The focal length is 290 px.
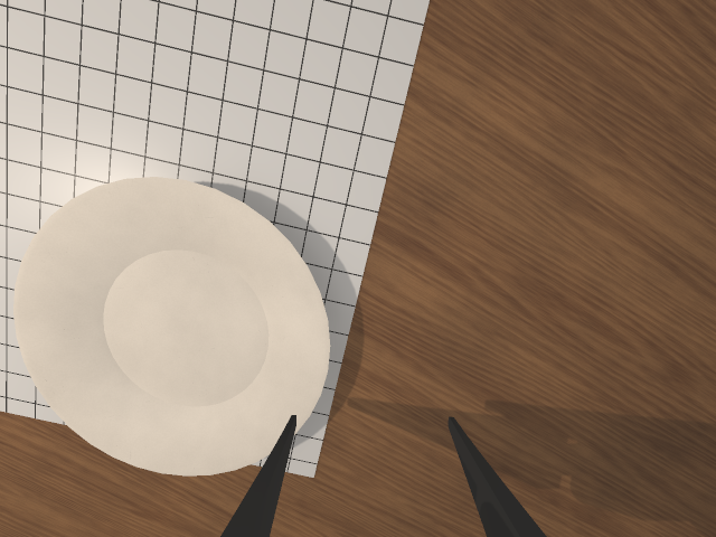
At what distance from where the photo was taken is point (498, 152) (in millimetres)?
154

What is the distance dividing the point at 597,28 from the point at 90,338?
0.323 metres

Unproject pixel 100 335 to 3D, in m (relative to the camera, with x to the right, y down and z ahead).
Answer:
(-0.154, 0.040, 0.171)

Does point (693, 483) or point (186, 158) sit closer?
point (186, 158)

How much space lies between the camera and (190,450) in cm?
17.5

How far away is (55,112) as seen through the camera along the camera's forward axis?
0.153 meters

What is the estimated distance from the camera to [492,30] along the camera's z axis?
0.469 ft

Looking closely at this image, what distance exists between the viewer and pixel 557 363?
0.175 metres

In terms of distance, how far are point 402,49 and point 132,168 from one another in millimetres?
158

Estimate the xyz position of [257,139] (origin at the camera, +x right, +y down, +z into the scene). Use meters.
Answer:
(-0.054, -0.070, 0.154)

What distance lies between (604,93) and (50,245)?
300mm

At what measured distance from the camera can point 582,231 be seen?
160mm

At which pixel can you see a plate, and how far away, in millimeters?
(171, 326), 170 millimeters

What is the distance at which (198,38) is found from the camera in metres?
0.145

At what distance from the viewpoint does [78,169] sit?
158mm

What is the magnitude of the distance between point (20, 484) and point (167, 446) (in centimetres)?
12.7

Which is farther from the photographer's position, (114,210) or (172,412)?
(172,412)
